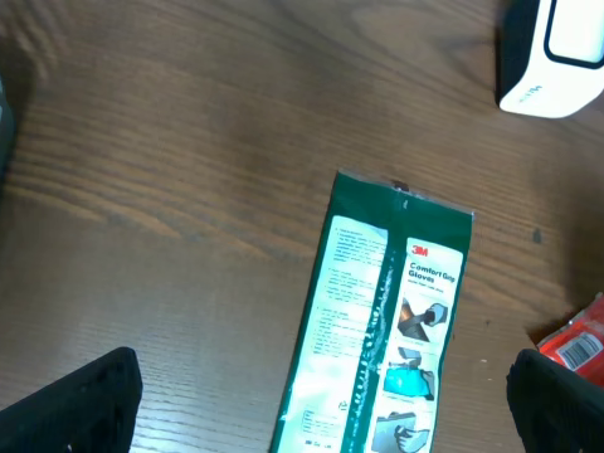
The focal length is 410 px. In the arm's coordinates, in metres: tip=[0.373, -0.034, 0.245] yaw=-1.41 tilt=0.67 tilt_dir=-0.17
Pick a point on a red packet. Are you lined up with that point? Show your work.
Red packet: pixel (590, 346)
Where the gripper would land if it went straight down: (243, 317)
Gap right in the picture ≈ 0.325 m
Gap up in the picture ≈ -0.028 m
Picture right, in the arm's axes = (cos(yaw), sin(yaw)) = (cos(-1.41), sin(-1.41)) = (0.160, -0.987)
Picture up, in the arm's axes = (-sin(yaw), cos(yaw)) = (0.987, 0.160)
Move = gap right · picture right + gap up · picture up = 0.325 · (0.160, -0.987) + (-0.028) · (0.987, 0.160) = (0.024, -0.325) m
Target = tip + move = (0.373, -0.034) + (0.024, -0.325) = (0.397, -0.359) m
Distance to move = √(0.024² + (-0.325)²) = 0.326 m
Lined up (within 0.02 m)? 0.326 ≥ 0.02, so no
